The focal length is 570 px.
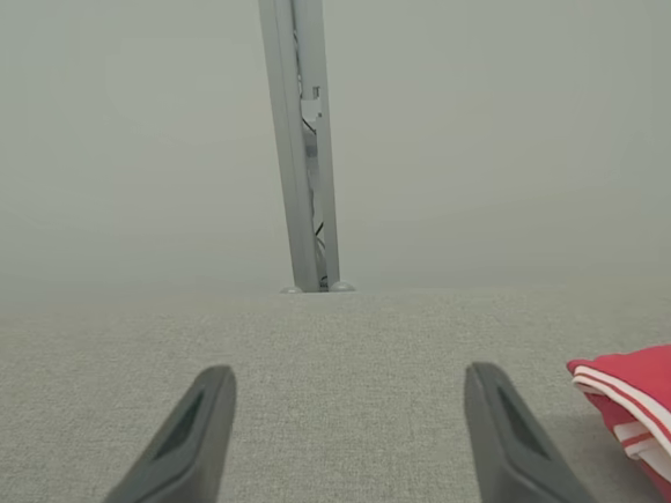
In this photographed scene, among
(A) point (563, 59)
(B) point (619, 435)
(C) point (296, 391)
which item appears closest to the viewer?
(B) point (619, 435)

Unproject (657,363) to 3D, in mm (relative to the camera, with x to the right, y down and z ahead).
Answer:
(165, 57, 284)

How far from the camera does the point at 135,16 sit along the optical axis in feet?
2.456

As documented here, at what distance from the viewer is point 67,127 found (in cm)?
79.4

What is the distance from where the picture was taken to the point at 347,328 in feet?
1.421

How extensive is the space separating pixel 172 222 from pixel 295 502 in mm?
628

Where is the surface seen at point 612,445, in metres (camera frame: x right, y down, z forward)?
(0.148, 0.103, 0.290)

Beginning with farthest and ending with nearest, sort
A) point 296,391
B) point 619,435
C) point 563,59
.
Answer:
point 563,59 > point 296,391 > point 619,435

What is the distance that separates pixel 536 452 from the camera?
0.273 feet

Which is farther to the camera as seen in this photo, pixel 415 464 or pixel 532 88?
pixel 532 88

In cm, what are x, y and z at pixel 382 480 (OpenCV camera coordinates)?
(2.4, 11.7, 27.9)

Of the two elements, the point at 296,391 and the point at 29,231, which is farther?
the point at 29,231

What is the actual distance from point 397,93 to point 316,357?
1.571 ft

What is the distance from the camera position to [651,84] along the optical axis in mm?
735

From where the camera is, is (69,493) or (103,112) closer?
(69,493)

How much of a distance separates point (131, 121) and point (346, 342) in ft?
1.726

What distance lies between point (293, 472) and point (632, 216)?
0.680 metres

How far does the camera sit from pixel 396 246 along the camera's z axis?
2.751ft

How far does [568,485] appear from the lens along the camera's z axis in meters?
0.075

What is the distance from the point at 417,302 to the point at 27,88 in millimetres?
620

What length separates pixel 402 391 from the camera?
0.351 m

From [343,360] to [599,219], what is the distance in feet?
1.827

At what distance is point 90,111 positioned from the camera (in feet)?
2.584
